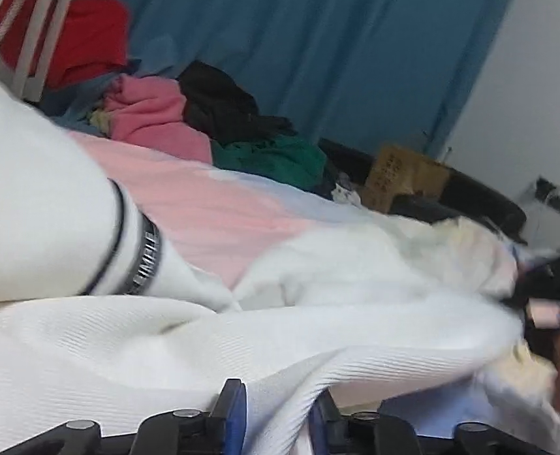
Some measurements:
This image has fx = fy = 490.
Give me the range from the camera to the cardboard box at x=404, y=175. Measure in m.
Approximately 1.81 m.

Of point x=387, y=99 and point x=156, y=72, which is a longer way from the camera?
Point x=387, y=99 lies farther out.

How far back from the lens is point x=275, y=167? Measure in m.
Around 1.39 m.

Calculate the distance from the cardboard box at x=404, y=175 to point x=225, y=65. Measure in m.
Straight line: 0.79 m.

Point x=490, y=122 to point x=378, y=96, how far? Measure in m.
Straight line: 0.54 m.

